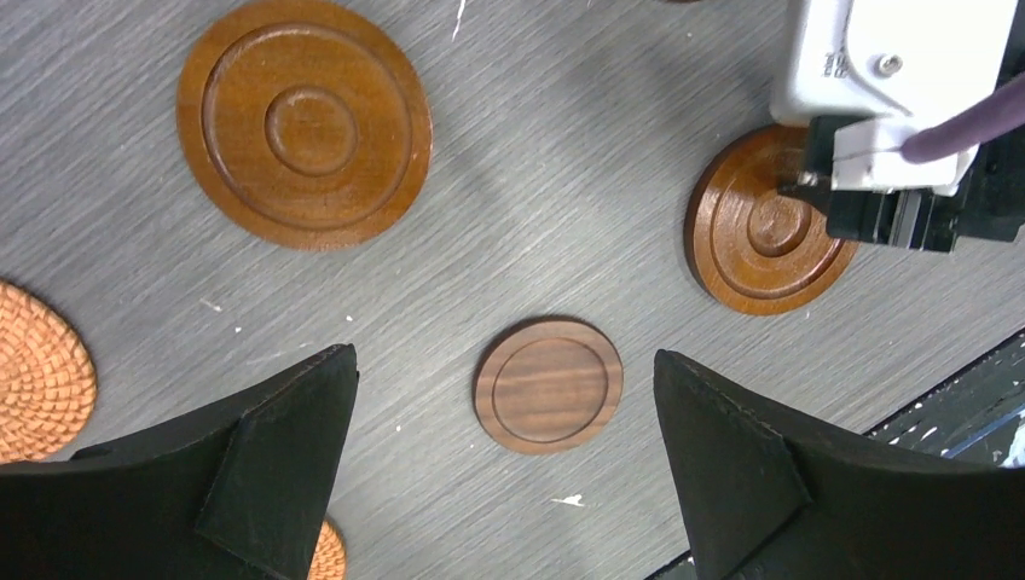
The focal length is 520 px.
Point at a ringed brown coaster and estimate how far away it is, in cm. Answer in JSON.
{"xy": [303, 115], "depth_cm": 23.5}
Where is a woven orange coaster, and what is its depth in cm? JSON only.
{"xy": [47, 375], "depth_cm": 25.2}
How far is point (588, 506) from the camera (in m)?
0.349
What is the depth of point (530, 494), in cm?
33.7
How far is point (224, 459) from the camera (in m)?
0.082
